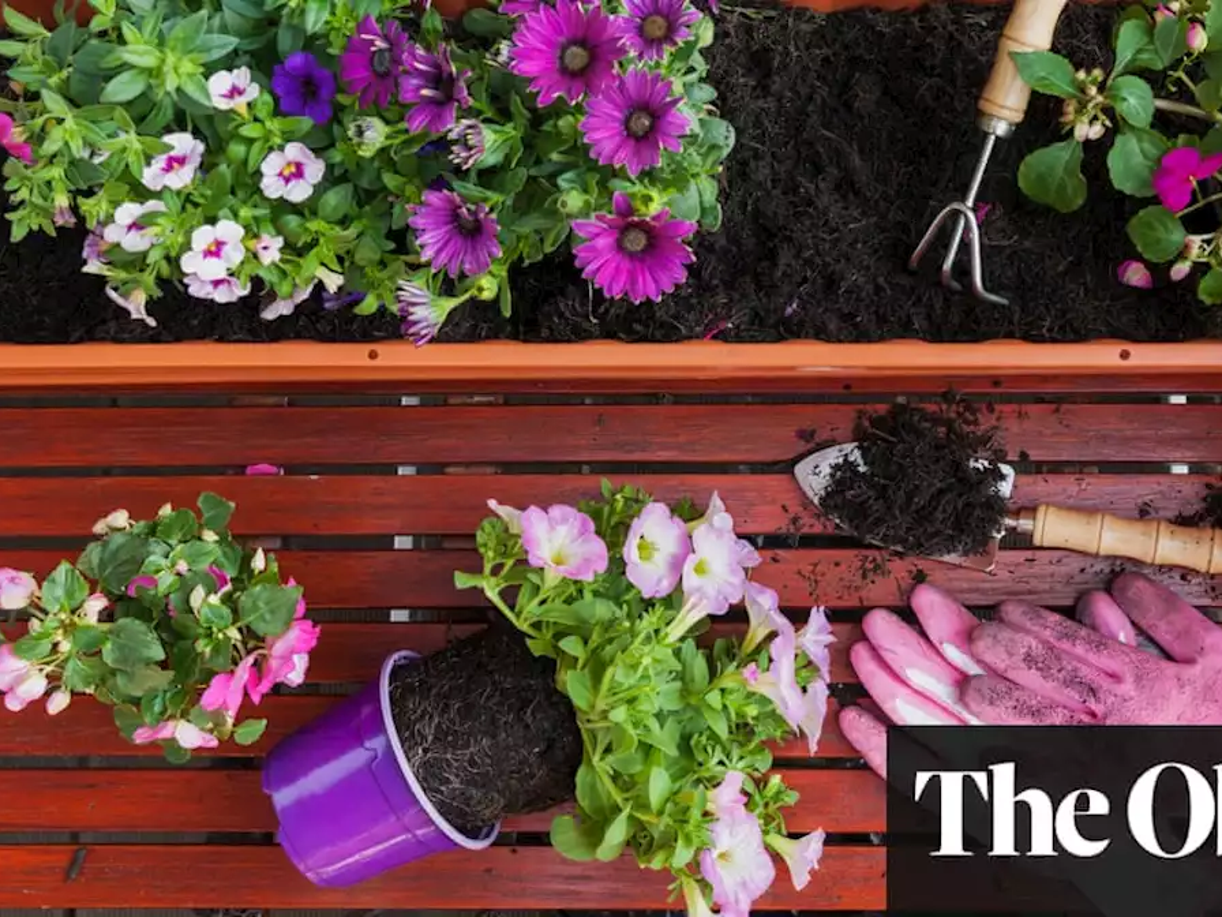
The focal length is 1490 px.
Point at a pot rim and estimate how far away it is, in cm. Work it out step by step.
Position in the image: (407, 764)
Edge pixels: (382, 661), (463, 848)
Apparent span = √((463 − 382)² + (848 − 661)²) = 204 px
Physical span ≈ 10.5 cm
Distance from the camera = focal length × physical span ÷ apparent span = 1490 × 10.5 ÷ 204 = 76.7 cm
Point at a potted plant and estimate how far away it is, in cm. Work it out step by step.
Position in the image: (580, 710)
Edge pixels: (270, 793), (825, 647)
Apparent span = √((825 − 270)² + (793 − 647)²) = 574 px
Physical span ≈ 29.0 cm
Distance from the camera = focal length × physical span ÷ apparent span = 1490 × 29.0 ÷ 574 = 75.3 cm
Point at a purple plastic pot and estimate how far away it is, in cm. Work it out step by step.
Position in the image: (355, 793)
Edge pixels: (325, 712), (382, 872)
Apparent span = √((382 − 325)² + (872 − 712)²) = 170 px
Physical span ≈ 8.8 cm
Distance from the camera = focal length × physical span ÷ apparent span = 1490 × 8.8 ÷ 170 = 77.1 cm
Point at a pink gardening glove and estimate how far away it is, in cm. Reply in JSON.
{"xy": [1056, 667], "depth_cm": 84.1}
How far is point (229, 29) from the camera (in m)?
0.715
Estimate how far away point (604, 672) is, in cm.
72.5
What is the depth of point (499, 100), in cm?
72.8
